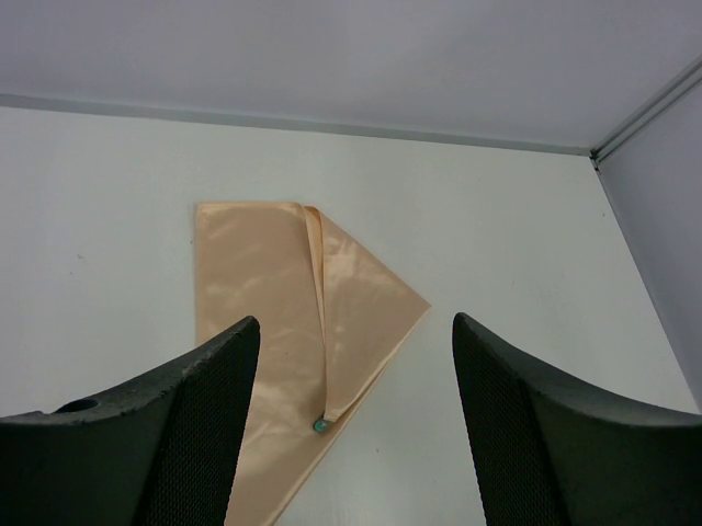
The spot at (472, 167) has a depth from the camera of seventy-eight centimetres.
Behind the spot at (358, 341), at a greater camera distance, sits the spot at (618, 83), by seventeen centimetres.
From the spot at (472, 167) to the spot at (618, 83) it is twenty-nine centimetres.
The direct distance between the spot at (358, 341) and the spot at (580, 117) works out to sixty-three centimetres.
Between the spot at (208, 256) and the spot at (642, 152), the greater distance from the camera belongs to the spot at (642, 152).
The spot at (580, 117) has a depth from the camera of eighty-two centimetres.
